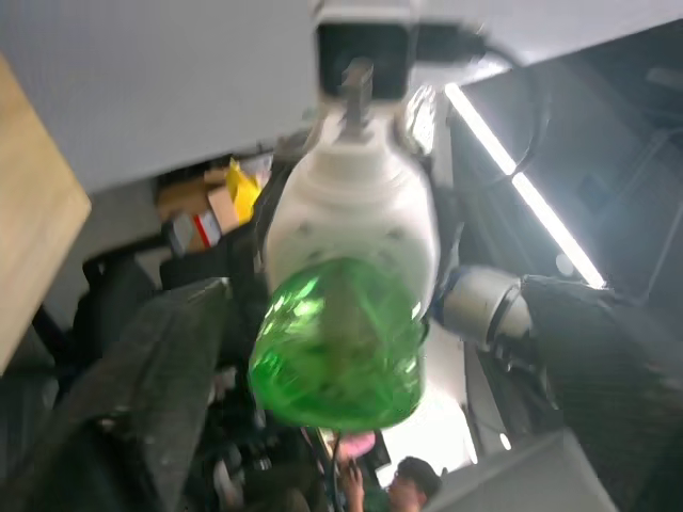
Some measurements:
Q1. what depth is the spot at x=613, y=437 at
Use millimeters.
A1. Estimated at 71 mm.

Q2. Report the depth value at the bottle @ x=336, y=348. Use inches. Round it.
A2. About 4 in.

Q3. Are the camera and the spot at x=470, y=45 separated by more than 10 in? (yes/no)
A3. no

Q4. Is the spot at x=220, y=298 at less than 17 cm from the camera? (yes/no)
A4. yes

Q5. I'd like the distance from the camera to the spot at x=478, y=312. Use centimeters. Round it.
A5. I'd estimate 33 cm.

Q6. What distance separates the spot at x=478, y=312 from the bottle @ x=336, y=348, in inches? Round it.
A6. That's roughly 10 in.

